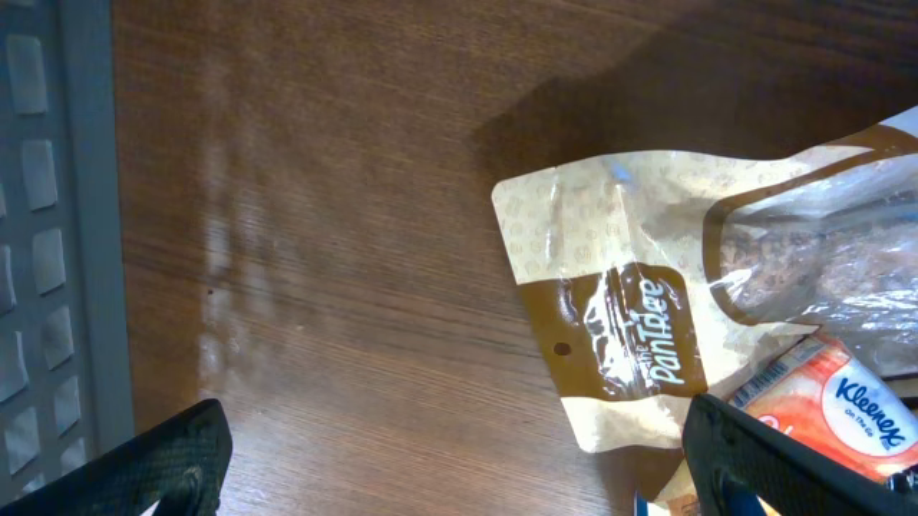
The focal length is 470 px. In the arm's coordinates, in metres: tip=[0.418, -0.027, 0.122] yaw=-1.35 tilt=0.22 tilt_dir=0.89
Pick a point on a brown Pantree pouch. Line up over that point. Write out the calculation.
Brown Pantree pouch: at (690, 255)
Going straight down, the gripper lands at: (497, 254)
Gap right in the picture ≈ 0.074 m
Gap up in the picture ≈ 0.013 m
Picture right, in the arm's axes = (cos(yaw), sin(yaw)) = (cos(-1.35), sin(-1.35)) = (0.219, -0.976)
Picture up, in the arm's axes = (-sin(yaw), cos(yaw)) = (0.976, 0.219)
Move = gap right × picture right + gap up × picture up = 0.074 × (0.219, -0.976) + 0.013 × (0.976, 0.219) = (0.029, -0.069) m
Target = tip + move = (0.418, -0.027) + (0.029, -0.069) = (0.447, -0.096) m
Distance to move = √(0.029² + (-0.069)²) = 0.075 m
Lined up before the move (within 0.02 m)? 0.075 ≥ 0.02, so no
